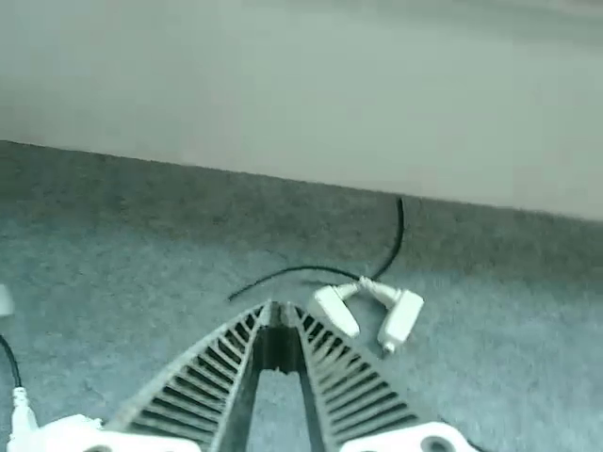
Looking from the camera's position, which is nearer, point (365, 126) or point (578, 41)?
point (578, 41)

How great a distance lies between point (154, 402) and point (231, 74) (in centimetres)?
35.4

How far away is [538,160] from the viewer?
0.417m

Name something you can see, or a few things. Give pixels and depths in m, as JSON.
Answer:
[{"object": "pale wall", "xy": [301, 86], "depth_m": 0.386}]

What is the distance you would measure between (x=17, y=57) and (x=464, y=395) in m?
0.517

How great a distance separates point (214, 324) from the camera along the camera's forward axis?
386 millimetres

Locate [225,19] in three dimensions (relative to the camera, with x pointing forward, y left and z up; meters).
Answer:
(0.346, 0.071, 0.168)

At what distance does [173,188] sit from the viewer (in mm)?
477

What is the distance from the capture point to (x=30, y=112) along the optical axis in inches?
17.95

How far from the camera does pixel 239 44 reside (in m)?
0.362

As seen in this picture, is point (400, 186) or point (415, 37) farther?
point (400, 186)

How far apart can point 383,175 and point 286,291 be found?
0.163 m

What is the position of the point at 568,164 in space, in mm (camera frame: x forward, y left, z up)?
(417, -249, 61)

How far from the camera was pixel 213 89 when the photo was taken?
0.403m

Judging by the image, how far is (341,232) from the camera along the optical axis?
467 millimetres

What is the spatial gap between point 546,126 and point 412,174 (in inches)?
5.12

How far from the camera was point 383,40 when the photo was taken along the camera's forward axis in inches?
13.48

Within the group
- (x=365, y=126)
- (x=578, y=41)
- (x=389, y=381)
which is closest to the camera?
(x=389, y=381)
